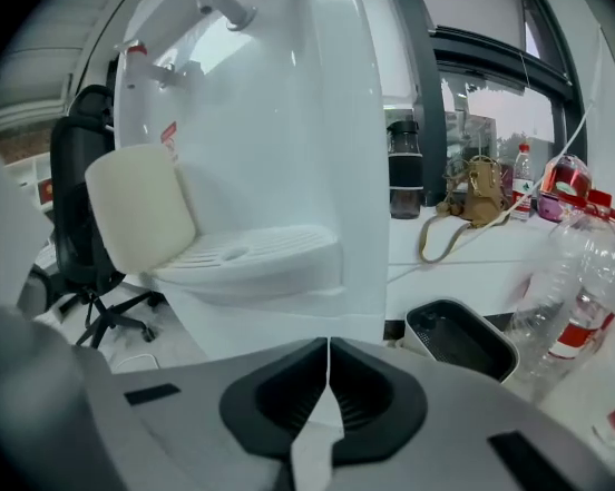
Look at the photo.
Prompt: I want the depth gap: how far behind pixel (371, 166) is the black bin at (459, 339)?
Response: about 20.4 cm

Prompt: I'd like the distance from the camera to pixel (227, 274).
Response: about 9.8 cm

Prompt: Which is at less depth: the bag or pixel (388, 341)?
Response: the bag

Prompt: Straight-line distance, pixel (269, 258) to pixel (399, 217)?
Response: about 43.2 cm

